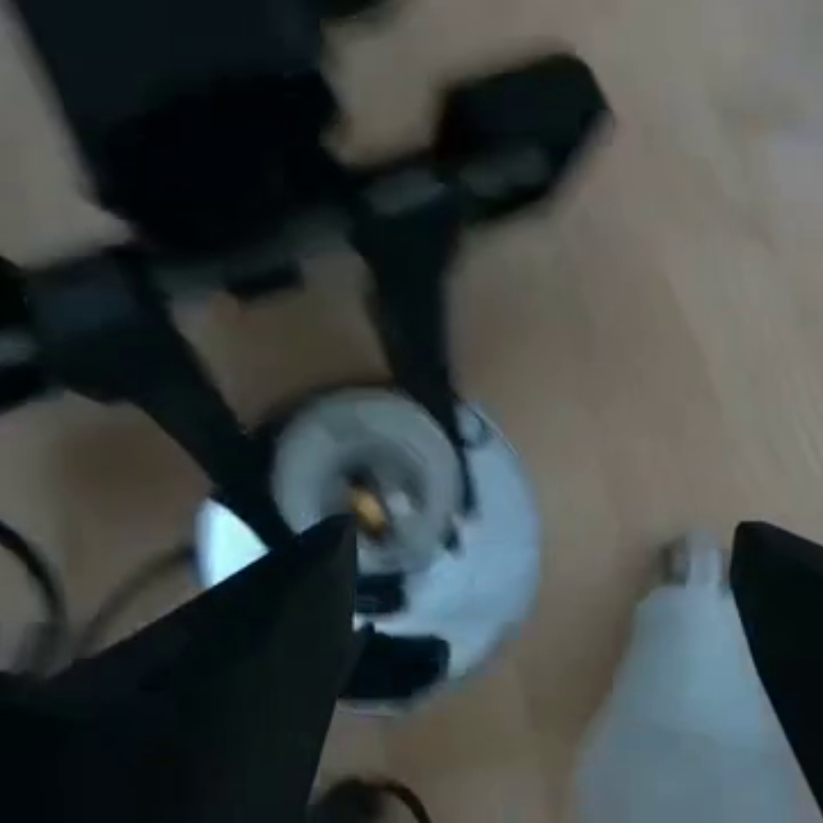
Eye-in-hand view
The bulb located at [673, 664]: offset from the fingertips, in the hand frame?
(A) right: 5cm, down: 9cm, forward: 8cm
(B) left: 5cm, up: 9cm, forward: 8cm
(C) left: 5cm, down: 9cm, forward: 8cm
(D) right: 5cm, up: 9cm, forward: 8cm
(A)

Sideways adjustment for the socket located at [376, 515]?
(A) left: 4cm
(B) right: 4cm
(A)

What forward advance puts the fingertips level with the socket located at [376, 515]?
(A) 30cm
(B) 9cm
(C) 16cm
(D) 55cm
(B)

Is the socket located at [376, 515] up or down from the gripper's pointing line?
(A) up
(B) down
(B)

